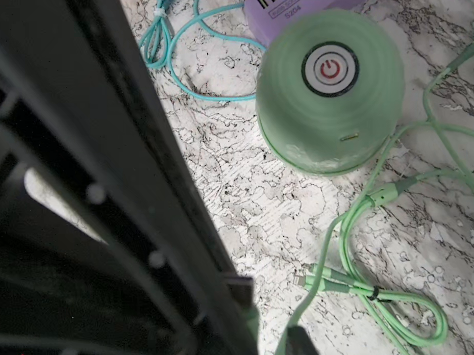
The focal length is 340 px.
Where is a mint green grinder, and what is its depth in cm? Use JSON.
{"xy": [330, 80], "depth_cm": 18.0}
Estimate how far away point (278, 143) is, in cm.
20.3
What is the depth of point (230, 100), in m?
0.311
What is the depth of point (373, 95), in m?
0.175
